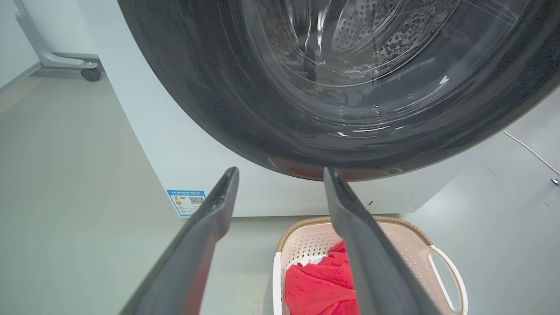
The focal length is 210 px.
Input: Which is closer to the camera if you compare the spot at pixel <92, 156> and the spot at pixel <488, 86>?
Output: It looks like the spot at pixel <488, 86> is nearer.
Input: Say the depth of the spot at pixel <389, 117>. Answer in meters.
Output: Roughly 0.313 m from the viewpoint.
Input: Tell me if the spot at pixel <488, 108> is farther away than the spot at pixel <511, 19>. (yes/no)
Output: yes
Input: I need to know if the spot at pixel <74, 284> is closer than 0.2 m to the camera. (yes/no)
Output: no
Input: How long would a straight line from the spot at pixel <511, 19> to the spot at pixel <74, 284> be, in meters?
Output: Close to 0.775 m.
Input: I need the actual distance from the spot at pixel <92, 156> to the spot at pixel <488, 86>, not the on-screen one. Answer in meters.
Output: I get 0.837 m.
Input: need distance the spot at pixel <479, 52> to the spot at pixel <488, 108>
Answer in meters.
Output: Somewhere around 0.078 m.
